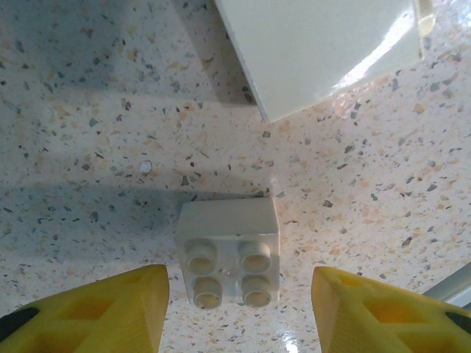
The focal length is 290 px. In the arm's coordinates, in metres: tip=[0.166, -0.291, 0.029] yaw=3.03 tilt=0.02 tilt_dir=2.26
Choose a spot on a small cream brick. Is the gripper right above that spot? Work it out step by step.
Small cream brick: at (229, 254)
Where the gripper would land: (239, 281)
Offset right in the picture ≈ -0.002 m
Offset up in the picture ≈ 0.012 m
Picture right, in the arm's axes = (cos(yaw), sin(yaw)) = (cos(3.03), sin(3.03)) = (-0.994, 0.111)
Picture up, in the arm's axes = (-sin(yaw), cos(yaw)) = (-0.111, -0.994)
Move = offset right × picture right + offset up × picture up = -0.002 × (-0.994, 0.111) + 0.012 × (-0.111, -0.994) = (0.001, -0.012) m
Target = tip + move = (0.166, -0.291) + (0.001, -0.012) = (0.167, -0.303) m
Distance to move = √(0.001² + (-0.012)²) = 0.012 m
Lined up (within 0.02 m)? 0.012 < 0.02, so yes
